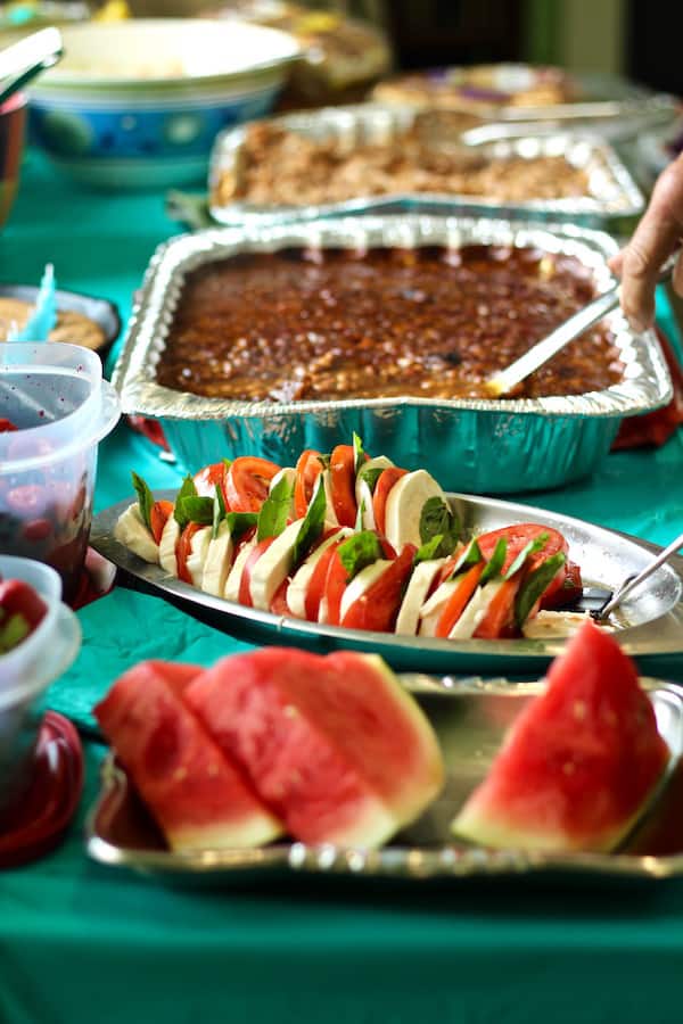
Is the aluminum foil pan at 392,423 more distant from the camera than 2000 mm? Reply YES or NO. NO
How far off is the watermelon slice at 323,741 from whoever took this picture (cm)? Maybe 78.2 cm.
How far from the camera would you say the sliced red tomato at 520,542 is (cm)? Roughly 97.5 cm from the viewpoint.
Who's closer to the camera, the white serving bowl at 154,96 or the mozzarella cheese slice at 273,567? I'd say the mozzarella cheese slice.
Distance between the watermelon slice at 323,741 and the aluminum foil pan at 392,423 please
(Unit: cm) My estimate is 35.0 cm.
